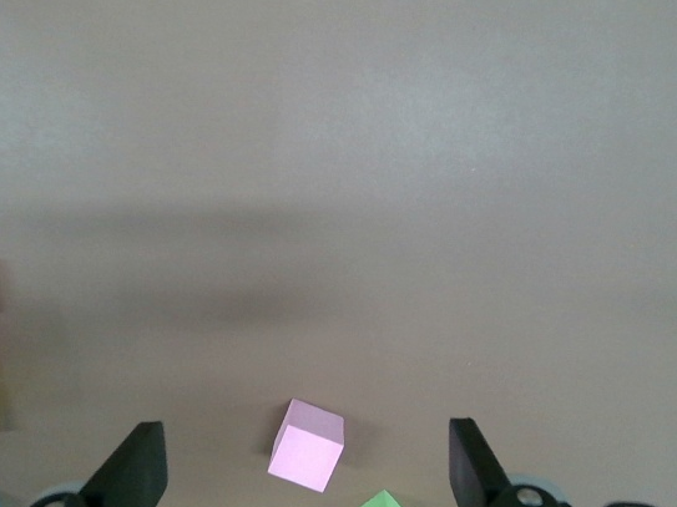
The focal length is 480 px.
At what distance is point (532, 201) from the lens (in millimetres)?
501

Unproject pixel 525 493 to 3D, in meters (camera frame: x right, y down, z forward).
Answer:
(0.040, 0.052, 0.104)

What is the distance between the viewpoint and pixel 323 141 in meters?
0.492

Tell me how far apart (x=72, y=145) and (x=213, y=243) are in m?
0.176

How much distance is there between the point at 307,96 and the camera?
48.4 centimetres

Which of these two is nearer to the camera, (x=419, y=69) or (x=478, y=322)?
(x=419, y=69)

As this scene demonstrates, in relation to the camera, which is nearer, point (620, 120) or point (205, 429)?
point (620, 120)

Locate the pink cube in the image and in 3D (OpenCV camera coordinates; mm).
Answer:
[306,447], at (-33, 199, 495)

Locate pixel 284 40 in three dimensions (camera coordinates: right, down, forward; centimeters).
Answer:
(-5.3, -21.1, 47.4)

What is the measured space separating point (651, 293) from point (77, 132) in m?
0.631

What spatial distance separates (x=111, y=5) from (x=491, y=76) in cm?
38.3

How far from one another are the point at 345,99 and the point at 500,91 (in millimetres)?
155

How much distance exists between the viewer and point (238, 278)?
0.521 meters

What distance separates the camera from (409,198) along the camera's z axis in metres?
0.503

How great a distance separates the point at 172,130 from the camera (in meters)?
0.492

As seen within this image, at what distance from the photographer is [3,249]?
51.8 centimetres

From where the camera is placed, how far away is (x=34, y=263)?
1.709 ft

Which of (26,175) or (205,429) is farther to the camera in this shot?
(205,429)
